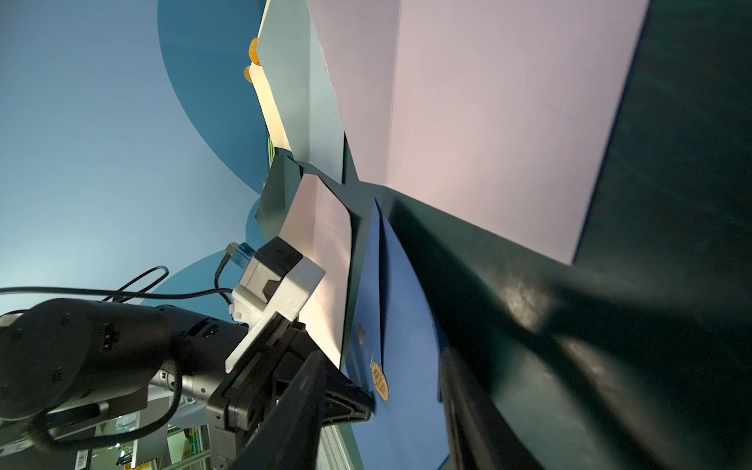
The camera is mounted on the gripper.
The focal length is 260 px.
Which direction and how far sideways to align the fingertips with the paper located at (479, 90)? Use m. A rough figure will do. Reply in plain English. That's 0.04 meters to the right.
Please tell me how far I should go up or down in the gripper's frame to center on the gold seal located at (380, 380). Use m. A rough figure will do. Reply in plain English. Move the gripper 0.10 meters down.
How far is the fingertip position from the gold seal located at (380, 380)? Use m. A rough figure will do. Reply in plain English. About 0.12 meters straight-line.
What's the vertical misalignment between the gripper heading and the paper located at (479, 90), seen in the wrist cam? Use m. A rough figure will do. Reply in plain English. The paper located at (479, 90) is 0.08 meters up.
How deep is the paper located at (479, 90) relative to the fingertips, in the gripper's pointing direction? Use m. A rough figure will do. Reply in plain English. 0.05 meters in the pointing direction.
